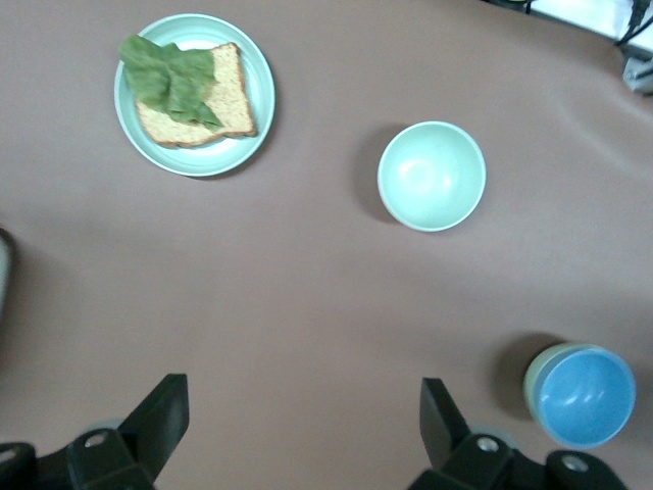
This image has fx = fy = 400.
| the green bowl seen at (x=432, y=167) distance along gripper axis | 387 mm |
| sideways alignment to the green bowl | 149 mm to the right |
| wrist-cam vertical offset from the gripper axis to the green bowl | 140 mm up |
